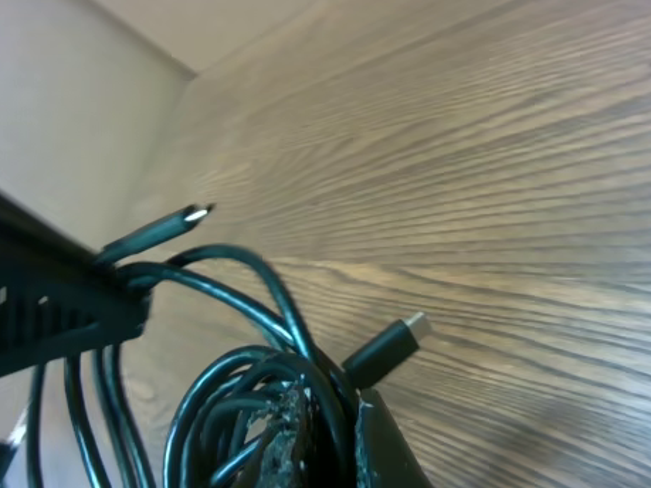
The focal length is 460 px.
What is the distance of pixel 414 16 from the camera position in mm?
422

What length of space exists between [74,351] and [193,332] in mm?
346

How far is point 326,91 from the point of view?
1.611ft

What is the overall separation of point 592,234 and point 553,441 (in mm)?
99

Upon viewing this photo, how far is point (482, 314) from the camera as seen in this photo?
248 mm

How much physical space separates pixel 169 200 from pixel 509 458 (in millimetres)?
649

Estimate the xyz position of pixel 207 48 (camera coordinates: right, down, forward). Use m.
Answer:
(-0.213, -0.354, 0.844)

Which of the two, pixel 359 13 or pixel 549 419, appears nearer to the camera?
pixel 549 419

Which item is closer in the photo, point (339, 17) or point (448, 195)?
point (448, 195)

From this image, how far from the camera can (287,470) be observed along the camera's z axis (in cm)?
6.1

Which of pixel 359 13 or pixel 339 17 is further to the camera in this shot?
pixel 339 17

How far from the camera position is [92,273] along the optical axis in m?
0.157

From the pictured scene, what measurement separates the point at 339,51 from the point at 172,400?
410mm

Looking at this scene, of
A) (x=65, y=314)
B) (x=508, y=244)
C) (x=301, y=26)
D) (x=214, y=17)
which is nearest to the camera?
(x=65, y=314)

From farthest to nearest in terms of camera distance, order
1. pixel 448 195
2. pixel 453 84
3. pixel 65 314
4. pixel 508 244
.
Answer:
pixel 453 84 > pixel 448 195 > pixel 508 244 > pixel 65 314

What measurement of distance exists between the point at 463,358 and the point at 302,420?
190 mm

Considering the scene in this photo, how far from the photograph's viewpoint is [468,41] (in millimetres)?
348

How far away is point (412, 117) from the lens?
0.364 m

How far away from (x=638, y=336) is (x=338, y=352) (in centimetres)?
18.5

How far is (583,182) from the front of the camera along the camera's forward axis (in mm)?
233

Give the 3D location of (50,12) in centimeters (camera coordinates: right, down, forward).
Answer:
(-48.8, -41.3, 83.8)

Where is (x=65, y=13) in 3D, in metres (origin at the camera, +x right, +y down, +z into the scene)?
(-0.469, -0.418, 0.852)

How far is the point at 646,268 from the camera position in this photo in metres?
0.196
